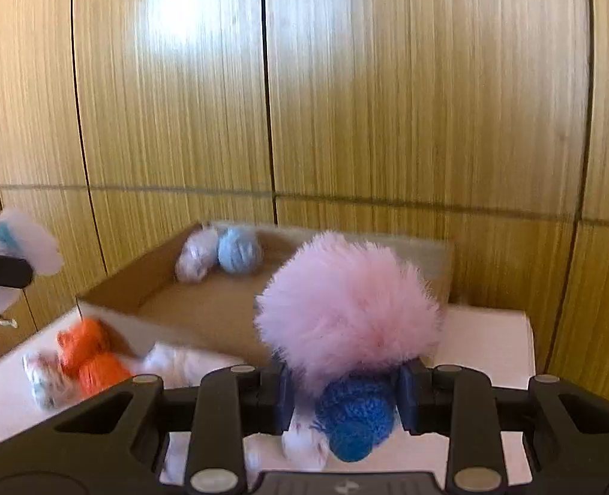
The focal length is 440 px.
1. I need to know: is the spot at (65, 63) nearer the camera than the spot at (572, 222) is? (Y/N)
N
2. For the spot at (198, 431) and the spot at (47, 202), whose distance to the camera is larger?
The spot at (47, 202)
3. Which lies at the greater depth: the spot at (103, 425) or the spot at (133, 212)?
The spot at (133, 212)
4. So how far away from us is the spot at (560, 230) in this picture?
38.0 cm
